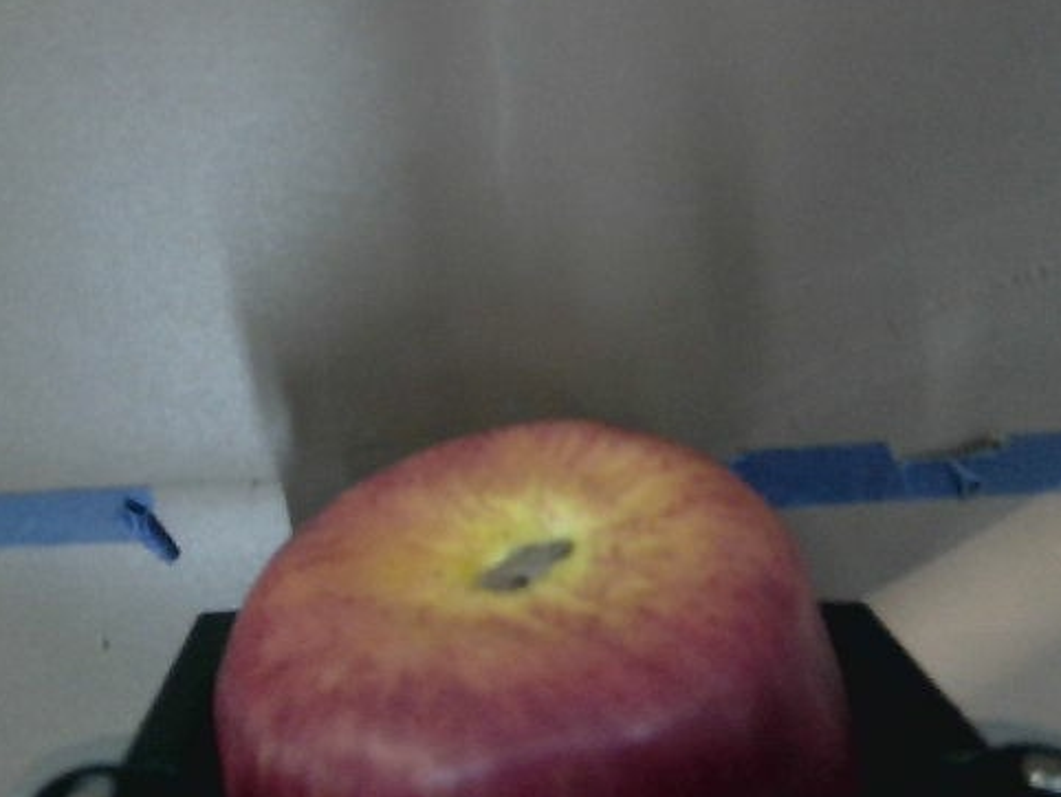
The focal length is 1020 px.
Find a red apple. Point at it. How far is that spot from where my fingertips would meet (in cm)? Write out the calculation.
Where the fingertips would meet: at (526, 639), depth ≈ 16.0 cm
Red apple: at (562, 610), depth ≈ 10.4 cm
Forward = object depth - fingertip depth = 10.4 - 16.0 = -5.6 cm
Right of the fingertips ≈ -0.1 cm
Down from the fingertips ≈ -2.3 cm
Straight-line distance = √(forward² + right² + down²) = √((-5.6)² + (-0.1)² + (-2.3)²) = 6.1 cm
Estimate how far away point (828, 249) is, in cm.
13.6
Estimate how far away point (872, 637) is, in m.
0.121
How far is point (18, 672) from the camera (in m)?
0.173
